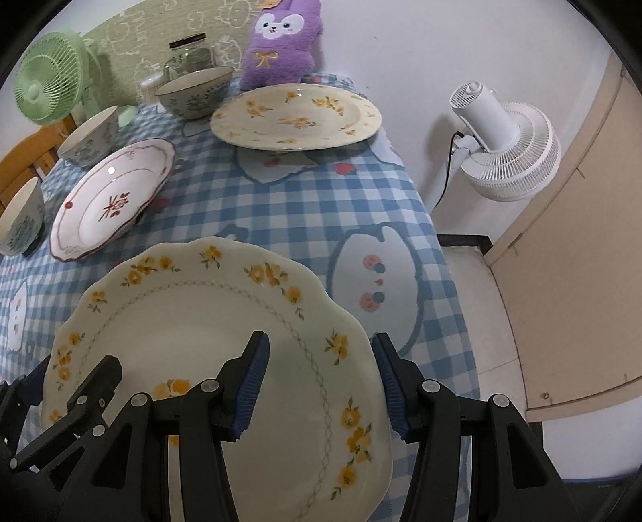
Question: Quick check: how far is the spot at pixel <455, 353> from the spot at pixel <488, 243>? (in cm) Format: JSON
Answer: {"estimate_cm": 123.4}

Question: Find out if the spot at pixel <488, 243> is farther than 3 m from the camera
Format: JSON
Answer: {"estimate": false}

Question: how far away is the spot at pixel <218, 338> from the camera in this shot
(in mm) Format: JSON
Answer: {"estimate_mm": 127}

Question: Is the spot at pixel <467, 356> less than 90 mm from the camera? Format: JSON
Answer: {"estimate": false}

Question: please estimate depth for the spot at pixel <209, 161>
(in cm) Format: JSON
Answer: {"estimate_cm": 23.6}

